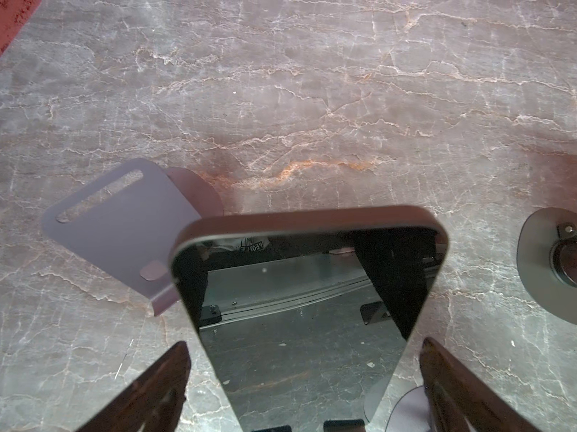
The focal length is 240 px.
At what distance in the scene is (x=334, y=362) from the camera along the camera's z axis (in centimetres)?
9.4

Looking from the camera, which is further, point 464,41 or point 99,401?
point 464,41

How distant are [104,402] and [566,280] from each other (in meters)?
0.344

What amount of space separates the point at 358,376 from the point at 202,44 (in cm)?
29.2

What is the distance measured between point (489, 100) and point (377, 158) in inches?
4.88

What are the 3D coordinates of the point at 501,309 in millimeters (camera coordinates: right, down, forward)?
(160, 66, 171)

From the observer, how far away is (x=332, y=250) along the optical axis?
0.060 meters

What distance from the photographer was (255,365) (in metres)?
0.090

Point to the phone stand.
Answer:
(344, 426)

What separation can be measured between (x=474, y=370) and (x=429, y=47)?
10.67 inches

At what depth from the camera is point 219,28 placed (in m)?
0.254

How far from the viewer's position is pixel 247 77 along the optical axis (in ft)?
0.776

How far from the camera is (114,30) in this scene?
26.0 centimetres

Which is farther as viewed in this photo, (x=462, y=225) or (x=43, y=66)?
(x=43, y=66)

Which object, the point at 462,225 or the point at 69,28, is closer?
the point at 462,225

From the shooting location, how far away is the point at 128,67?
247 mm

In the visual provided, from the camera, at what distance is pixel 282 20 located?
0.828 ft

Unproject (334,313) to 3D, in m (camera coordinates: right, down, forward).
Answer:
(0.014, 0.028, 0.074)
